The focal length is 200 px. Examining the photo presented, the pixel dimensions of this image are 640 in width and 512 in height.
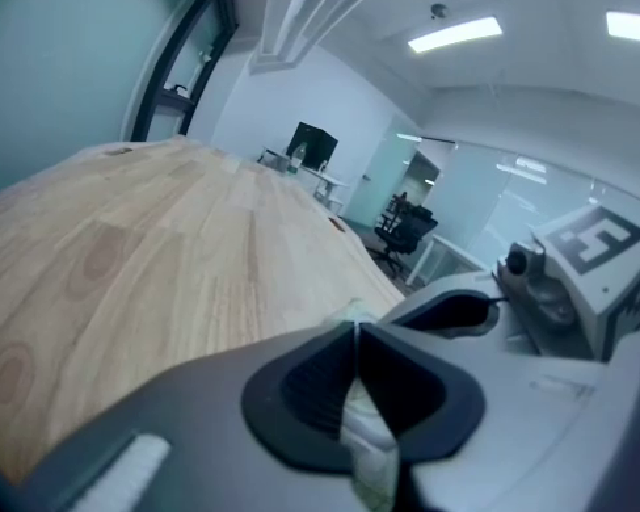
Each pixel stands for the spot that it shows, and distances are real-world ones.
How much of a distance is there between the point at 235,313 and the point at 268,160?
9.820 ft

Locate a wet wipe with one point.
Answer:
(370,441)

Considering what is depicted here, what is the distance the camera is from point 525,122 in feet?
5.046

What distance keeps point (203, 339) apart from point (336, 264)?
0.282m

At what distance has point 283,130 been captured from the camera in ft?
8.867

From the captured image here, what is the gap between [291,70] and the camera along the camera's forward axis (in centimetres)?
221.0

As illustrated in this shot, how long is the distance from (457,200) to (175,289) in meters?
3.508

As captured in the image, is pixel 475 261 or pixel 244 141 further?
pixel 244 141

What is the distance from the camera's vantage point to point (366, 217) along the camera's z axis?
4.091 m

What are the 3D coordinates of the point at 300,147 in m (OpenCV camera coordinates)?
(-0.128, -0.632, 1.062)

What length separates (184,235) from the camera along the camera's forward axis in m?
0.265

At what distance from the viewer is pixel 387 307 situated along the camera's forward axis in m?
0.332

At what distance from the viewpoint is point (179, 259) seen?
0.739 feet

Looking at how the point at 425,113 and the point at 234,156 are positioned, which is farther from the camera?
the point at 425,113

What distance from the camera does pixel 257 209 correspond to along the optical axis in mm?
478

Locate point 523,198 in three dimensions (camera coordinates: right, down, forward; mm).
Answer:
(2703, -676, 1722)

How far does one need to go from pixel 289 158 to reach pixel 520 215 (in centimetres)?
320.7

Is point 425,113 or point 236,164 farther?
point 425,113
